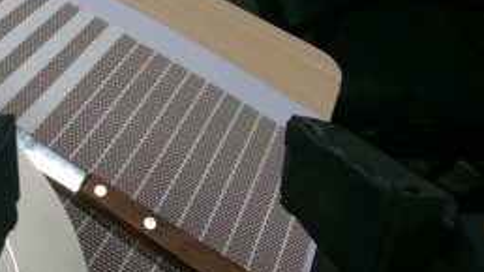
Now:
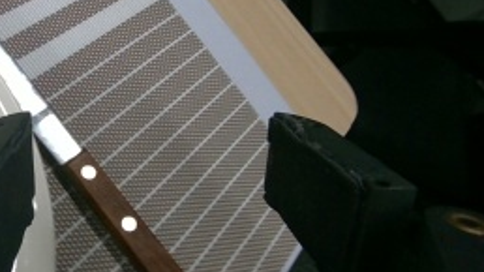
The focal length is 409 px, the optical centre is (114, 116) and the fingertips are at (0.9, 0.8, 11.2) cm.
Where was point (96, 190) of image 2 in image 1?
[112, 203]
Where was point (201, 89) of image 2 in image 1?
[181, 95]
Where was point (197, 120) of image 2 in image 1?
[185, 126]
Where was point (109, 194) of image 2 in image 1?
[124, 203]
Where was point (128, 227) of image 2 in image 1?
[150, 226]
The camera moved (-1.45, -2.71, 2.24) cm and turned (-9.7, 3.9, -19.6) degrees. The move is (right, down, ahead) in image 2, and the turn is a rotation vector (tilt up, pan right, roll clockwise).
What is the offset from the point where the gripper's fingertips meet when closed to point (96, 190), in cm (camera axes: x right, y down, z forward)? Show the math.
Match in image 1: (112, 203)
Lens distortion: small
Without the rotation = (112, 203) rotated by (9.7, -3.9, 19.6) degrees = (68, 124)
Parallax in y = 124 - 190 = -66 px
Pixels from centre = 124 - 116 = 8 px
Depth = (focal length * move down - pixels from centre * move ahead) / parallax = (409 * (-2.71) - 8 * 2.24) / (-66) = (-1108.39 - 17.92) / (-66) = -1126.31 / (-66) = 17.1 cm
Right of the camera = (x - centre x) * depth / focal length = (96 - 114) * 17.1 / 409 = -0.8 cm
Down from the camera = (y - centre y) * depth / focal length = (190 - 116) * 17.1 / 409 = 3.1 cm
From the fingertips = (right, down, depth) - fingertips = (-0.8, 3.1, 17.1) - (0.9, 0.8, 11.2) = (-1.7, 2.3, 5.9) cm
Would the fingertips close on that exact spot? no
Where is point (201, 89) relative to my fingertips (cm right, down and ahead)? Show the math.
Match in image 1: (181, 95)
Lens distortion: small
Without the rotation = (181, 95) rotated by (9.7, -3.9, 19.6) degrees = (169, 46)
Parallax in y = 46 - 89 = -43 px
Pixels from centre = 46 - 116 = -70 px
Depth = (focal length * move down - pixels from centre * move ahead) / parallax = (409 * (-2.71) - (-70) * 2.24) / (-43) = (-1108.39 - (-156.8)) / (-43) = -951.59 / (-43) = 22.1 cm
Right of the camera = (x - centre x) * depth / focal length = (201 - 114) * 22.1 / 409 = 4.7 cm
Down from the camera = (y - centre y) * depth / focal length = (89 - 116) * 22.1 / 409 = -1.5 cm
From the fingertips = (right, down, depth) - fingertips = (4.7, -1.5, 22.1) - (0.9, 0.8, 11.2) = (3.8, -2.3, 10.9) cm
Would the fingertips close on that exact spot? no
